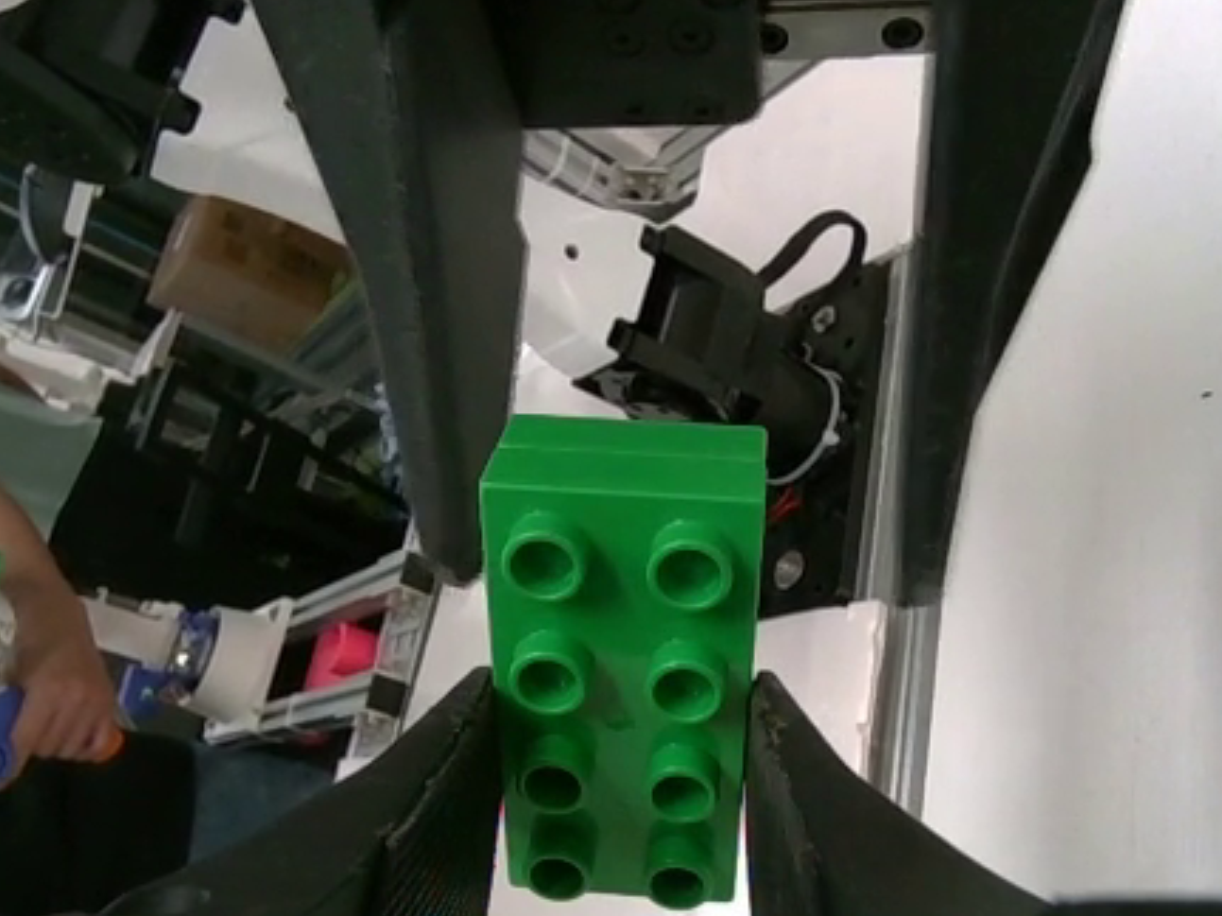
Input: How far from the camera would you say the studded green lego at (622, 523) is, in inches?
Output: It's about 4.8 inches away.
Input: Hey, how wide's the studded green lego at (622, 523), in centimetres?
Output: It measures about 3.0 centimetres.
